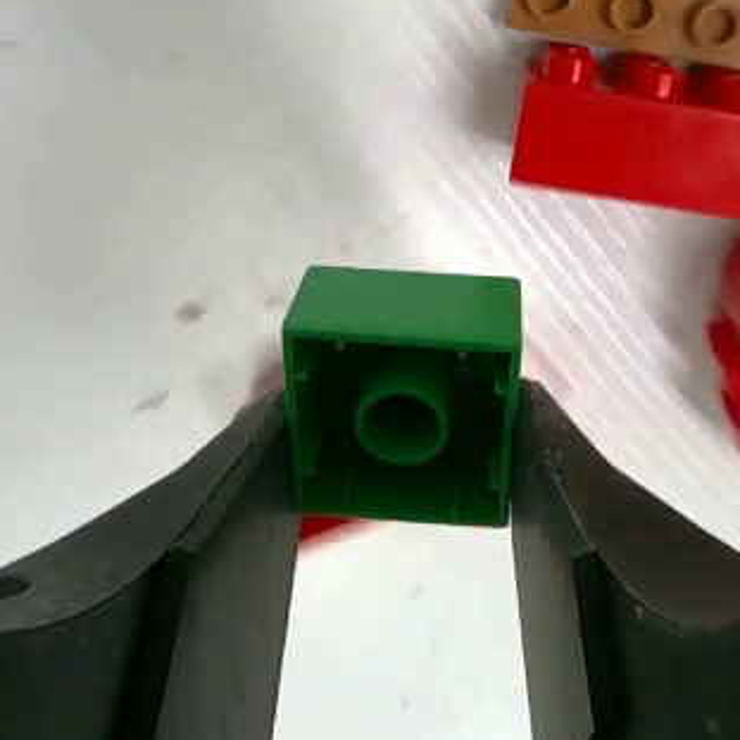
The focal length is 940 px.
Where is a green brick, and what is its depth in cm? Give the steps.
Position in the image: (400, 360)
Endpoints: (390, 520), (406, 273)
Span in the image = √((406 - 390)² + (520 - 273)²) = 248 px
Real span ≈ 3.5 cm
Depth = focal length × real span / span in the image = 940 × 3.5 / 248 = 13.3 cm
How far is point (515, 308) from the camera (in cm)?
12.7
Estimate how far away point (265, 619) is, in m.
0.11
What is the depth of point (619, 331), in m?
0.22
